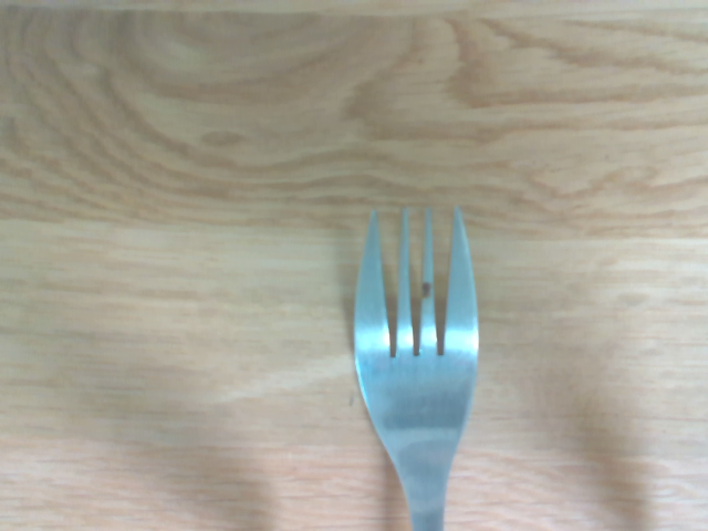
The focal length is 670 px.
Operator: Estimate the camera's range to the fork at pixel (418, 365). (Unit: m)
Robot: 0.166 m
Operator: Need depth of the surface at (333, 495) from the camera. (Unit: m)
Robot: 0.167 m
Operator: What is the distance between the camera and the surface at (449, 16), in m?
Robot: 0.170 m
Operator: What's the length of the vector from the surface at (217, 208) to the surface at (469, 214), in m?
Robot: 0.064 m
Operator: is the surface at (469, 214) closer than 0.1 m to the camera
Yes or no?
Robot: no
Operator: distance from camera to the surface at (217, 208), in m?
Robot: 0.169 m
